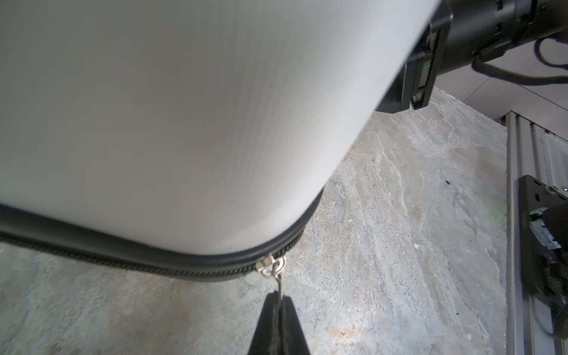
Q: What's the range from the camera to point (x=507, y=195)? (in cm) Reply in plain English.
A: The distance from the camera to point (x=507, y=195) is 30.3 centimeters.
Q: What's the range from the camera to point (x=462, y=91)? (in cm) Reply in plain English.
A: The distance from the camera to point (x=462, y=91) is 47.4 centimeters.
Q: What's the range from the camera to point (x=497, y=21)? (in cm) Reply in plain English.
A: The distance from the camera to point (x=497, y=21) is 14.8 centimeters.
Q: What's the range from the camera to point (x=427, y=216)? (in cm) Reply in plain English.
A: The distance from the camera to point (x=427, y=216) is 25.3 centimeters.
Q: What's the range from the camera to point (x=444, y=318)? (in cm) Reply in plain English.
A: The distance from the camera to point (x=444, y=318) is 19.2 centimeters.
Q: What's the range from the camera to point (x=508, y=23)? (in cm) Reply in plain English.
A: The distance from the camera to point (x=508, y=23) is 14.5 centimeters.
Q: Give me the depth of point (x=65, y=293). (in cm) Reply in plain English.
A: The camera is separated from point (x=65, y=293) by 14.9 centimeters.
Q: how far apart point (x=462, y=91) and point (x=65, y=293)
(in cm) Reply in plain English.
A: The distance separating point (x=462, y=91) and point (x=65, y=293) is roughly 74.7 centimeters.
